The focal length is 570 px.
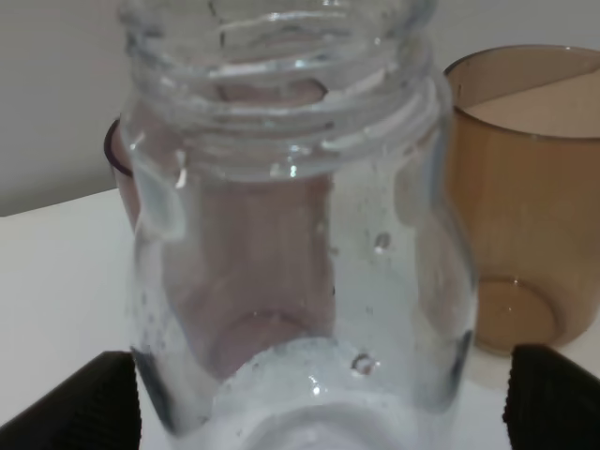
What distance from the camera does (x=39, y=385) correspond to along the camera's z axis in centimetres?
19.2
